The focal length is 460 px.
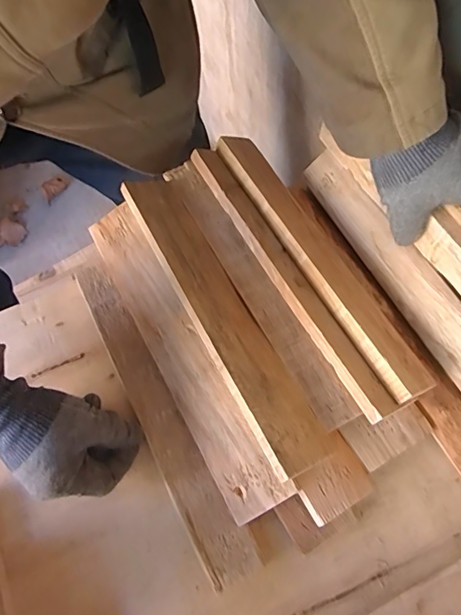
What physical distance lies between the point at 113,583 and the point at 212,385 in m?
0.194

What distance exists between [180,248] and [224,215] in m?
0.072

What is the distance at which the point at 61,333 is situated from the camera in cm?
51.0

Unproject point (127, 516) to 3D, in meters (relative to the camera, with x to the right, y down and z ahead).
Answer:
(-0.096, 0.195, 0.427)

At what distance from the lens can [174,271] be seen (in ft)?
1.522

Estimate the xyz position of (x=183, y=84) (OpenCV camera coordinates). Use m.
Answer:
(-0.055, -0.259, 0.532)

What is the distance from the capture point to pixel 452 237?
40.9cm

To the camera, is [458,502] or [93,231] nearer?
[458,502]

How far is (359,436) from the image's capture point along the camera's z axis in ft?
1.393

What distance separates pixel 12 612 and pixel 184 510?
0.167 m

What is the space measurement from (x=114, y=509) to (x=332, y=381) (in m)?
0.237

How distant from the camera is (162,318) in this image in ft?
1.542

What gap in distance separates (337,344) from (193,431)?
157 millimetres

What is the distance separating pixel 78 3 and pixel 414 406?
0.408 m

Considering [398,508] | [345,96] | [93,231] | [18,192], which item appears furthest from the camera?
[18,192]

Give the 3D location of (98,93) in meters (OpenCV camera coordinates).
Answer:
(-0.127, -0.207, 0.442)

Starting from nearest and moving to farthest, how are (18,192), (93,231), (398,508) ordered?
(398,508), (93,231), (18,192)

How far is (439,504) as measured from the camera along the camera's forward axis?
412 mm

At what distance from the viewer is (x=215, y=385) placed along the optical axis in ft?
1.417

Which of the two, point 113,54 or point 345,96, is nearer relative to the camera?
point 345,96

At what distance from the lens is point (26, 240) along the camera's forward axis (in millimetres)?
1318

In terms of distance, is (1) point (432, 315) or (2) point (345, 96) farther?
(1) point (432, 315)

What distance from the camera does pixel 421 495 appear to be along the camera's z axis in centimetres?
41.6
